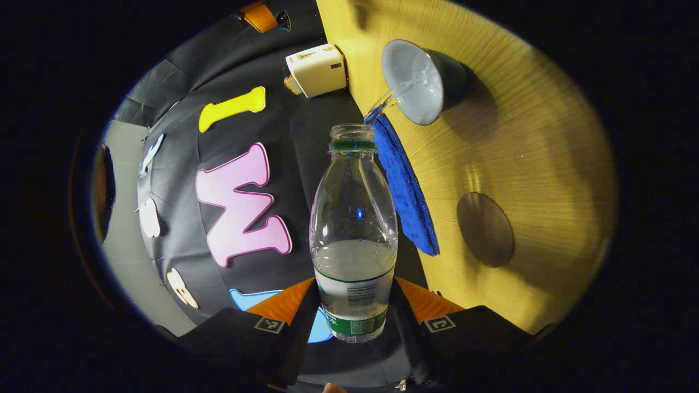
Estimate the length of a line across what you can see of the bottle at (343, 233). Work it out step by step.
Actual size: about 5.5 cm
Endpoints: (309, 233), (397, 233)
Size in the image = 397 - 309 = 88 px
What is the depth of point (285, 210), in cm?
41.2
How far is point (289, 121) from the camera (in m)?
0.443
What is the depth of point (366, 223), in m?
0.097
